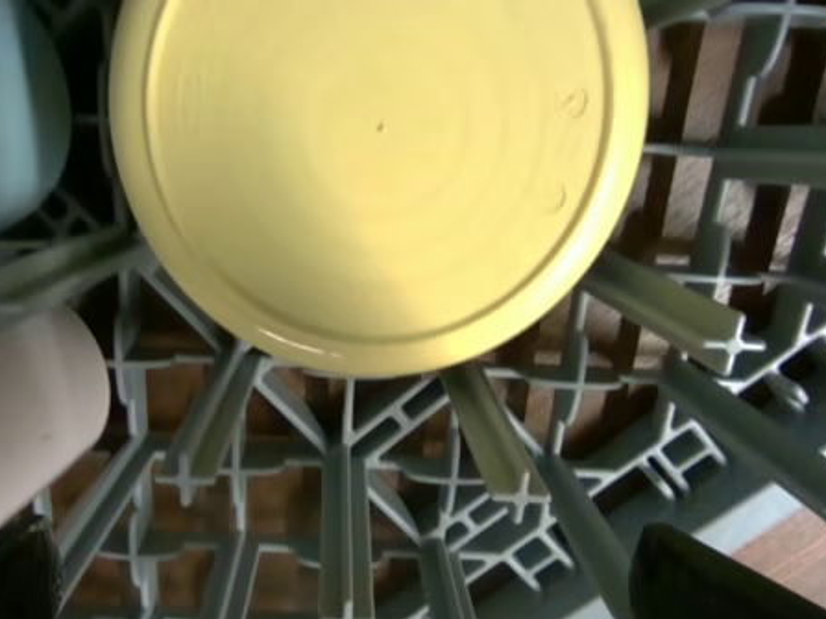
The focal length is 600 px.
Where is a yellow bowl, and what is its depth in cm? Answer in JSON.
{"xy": [377, 148], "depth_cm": 10.8}
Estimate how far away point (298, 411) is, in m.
0.21
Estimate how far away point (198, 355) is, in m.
0.20
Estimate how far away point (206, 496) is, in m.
0.23
